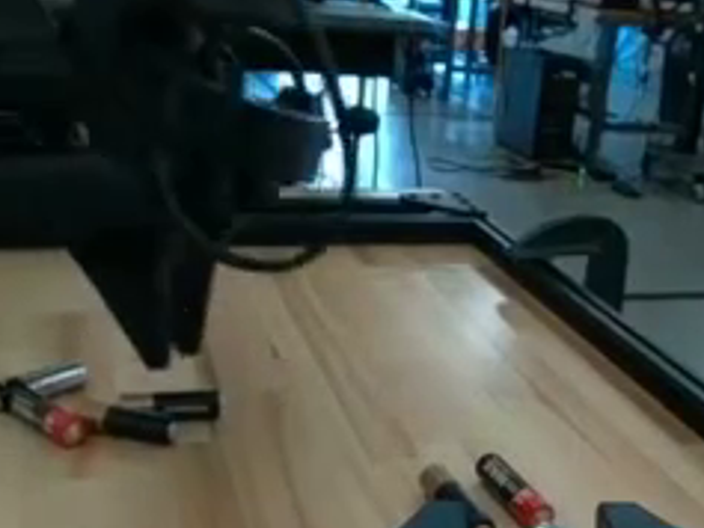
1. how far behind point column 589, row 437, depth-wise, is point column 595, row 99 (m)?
4.33 meters behind.
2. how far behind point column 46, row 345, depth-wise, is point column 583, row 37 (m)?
4.44 meters behind.
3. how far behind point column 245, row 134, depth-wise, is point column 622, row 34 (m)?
4.56 meters behind.
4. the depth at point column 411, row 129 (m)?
Estimated at 4.88 meters.
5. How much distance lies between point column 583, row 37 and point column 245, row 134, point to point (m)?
About 4.85 meters apart.
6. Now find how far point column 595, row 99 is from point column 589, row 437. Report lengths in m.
Just about 4.55 meters.
